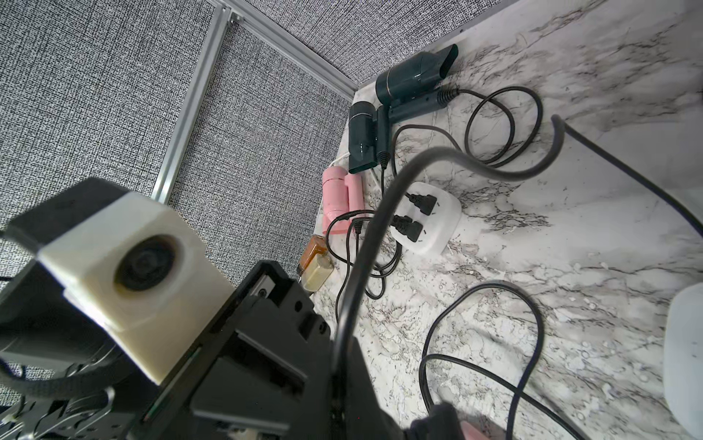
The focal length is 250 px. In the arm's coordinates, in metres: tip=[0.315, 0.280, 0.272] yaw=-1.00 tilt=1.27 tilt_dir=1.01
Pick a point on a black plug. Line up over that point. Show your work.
Black plug: at (426, 202)
Where the gripper would land: (577, 375)
Error right in the picture ~ -0.081 m
Error up in the picture ~ 0.205 m
Picture right, in the arm's axes = (cos(yaw), sin(yaw)) = (cos(-1.00), sin(-1.00)) = (0.540, -0.841)
Picture up, in the arm's axes = (-sin(yaw), cos(yaw)) = (0.841, 0.540)
Move = error right * picture right + error up * picture up = -0.081 * (0.540, -0.841) + 0.205 * (0.841, 0.540) = (0.129, 0.179) m
Target = tip + move = (0.315, 0.280) + (0.129, 0.179) = (0.444, 0.459) m
Length of the move = sqrt(0.129**2 + 0.179**2) = 0.221 m
Already lined up (within 0.02 m)? 0.221 >= 0.02, so no
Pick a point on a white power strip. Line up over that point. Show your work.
White power strip: at (438, 223)
Where the gripper would land: (577, 375)
Error right in the picture ~ -0.077 m
Error up in the picture ~ 0.174 m
Picture right, in the arm's axes = (cos(yaw), sin(yaw)) = (cos(-1.00), sin(-1.00)) = (0.540, -0.841)
Picture up, in the arm's axes = (-sin(yaw), cos(yaw)) = (0.841, 0.540)
Move = error right * picture right + error up * picture up = -0.077 * (0.540, -0.841) + 0.174 * (0.841, 0.540) = (0.105, 0.159) m
Target = tip + move = (0.315, 0.280) + (0.105, 0.159) = (0.420, 0.439) m
Length of the move = sqrt(0.105**2 + 0.159**2) = 0.191 m
Already lined up (within 0.02 m)? 0.191 >= 0.02, so no
